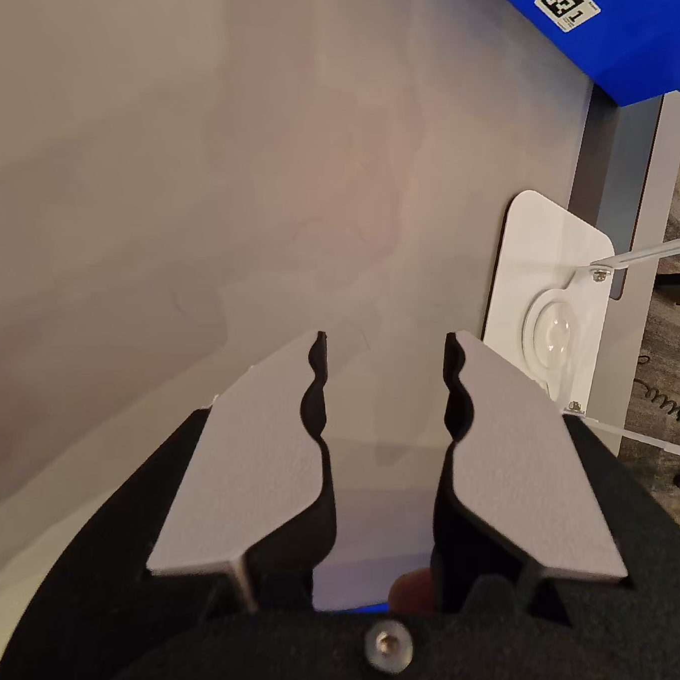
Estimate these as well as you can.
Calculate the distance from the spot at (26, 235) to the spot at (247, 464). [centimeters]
19 centimeters
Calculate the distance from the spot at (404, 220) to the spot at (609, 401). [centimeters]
33 centimeters
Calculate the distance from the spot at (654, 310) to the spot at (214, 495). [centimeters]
226 centimeters
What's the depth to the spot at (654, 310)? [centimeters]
175 centimeters
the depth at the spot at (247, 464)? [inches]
3 inches
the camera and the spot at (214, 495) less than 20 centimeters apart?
Yes
